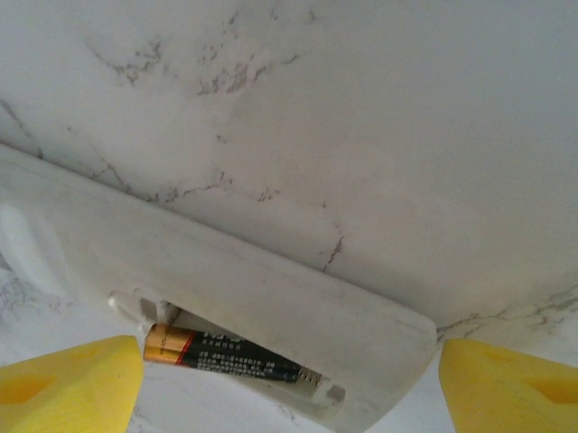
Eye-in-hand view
What distance separates pixel x=426, y=214 from the camera?
A) 35.1 cm
B) 7.5 cm
C) 76.0 cm
D) 16.2 cm

B) 7.5 cm

Give me the depth of the remote located at x=236, y=271.
A) 19.1 cm
B) 8.8 cm
C) 28.3 cm
D) 13.0 cm

B) 8.8 cm

For this image, determine the depth of pixel x=329, y=131.
A) 10.5 cm
B) 7.1 cm

B) 7.1 cm

For this image, determine the depth of pixel x=30, y=345.
A) 22.9 cm
B) 37.2 cm

A) 22.9 cm

Say the depth of pixel x=258, y=105.
A) 7.2 cm
B) 3.9 cm

A) 7.2 cm

camera to pixel x=22, y=69 longer than camera to pixel x=50, y=391?
A) No
B) Yes

B) Yes

